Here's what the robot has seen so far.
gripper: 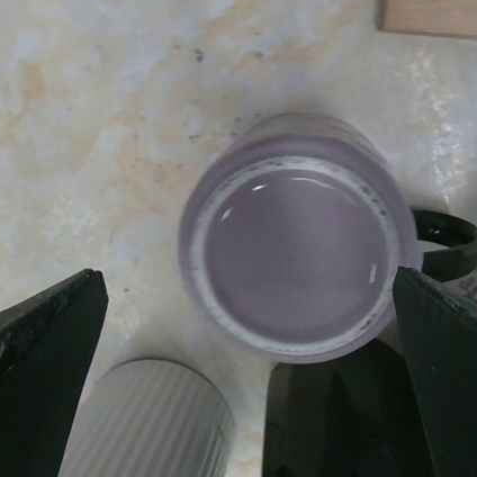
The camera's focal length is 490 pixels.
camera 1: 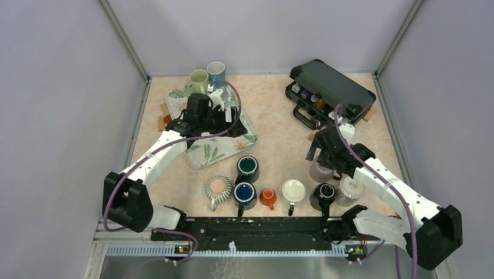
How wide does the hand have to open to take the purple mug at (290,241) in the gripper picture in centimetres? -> 8.0 centimetres.
